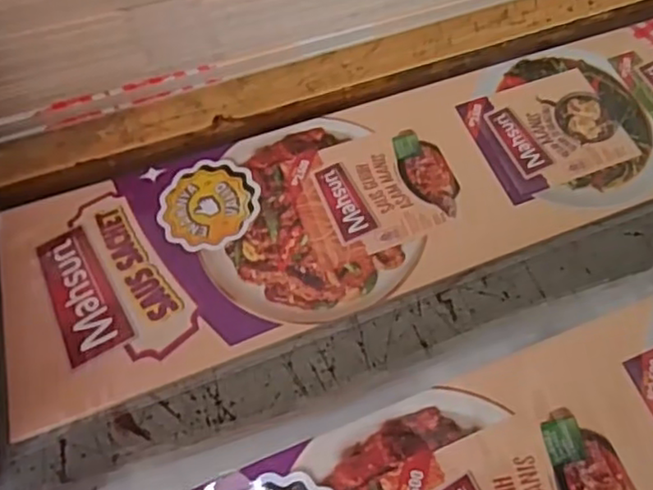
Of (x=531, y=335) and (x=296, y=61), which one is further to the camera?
(x=296, y=61)

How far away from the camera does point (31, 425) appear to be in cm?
31.2

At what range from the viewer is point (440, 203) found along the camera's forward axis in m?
0.346

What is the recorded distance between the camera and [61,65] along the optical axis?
364 millimetres

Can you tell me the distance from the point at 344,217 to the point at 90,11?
16.7 cm

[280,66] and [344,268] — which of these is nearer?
[344,268]

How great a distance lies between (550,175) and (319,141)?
0.134m

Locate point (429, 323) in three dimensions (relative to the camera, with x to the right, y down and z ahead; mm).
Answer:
(52, 38, 316)

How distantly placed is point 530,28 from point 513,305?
0.644 feet

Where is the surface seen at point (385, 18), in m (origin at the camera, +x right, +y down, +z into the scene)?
(0.038, -0.143, 0.392)

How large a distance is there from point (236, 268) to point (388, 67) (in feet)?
0.512

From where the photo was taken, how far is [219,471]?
0.867 feet

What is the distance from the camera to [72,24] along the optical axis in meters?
0.347

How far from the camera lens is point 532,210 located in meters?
0.336

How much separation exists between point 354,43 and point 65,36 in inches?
6.37

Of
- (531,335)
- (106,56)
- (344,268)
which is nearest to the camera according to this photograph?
(531,335)

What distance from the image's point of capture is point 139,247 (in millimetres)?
352

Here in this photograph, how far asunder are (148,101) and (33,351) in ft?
0.495

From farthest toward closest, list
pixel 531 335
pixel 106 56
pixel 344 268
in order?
pixel 106 56
pixel 344 268
pixel 531 335

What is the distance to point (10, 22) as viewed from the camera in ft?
1.111

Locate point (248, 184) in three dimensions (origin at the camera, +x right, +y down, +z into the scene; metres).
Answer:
(-0.041, -0.035, 0.365)

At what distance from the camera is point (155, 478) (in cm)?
27.0
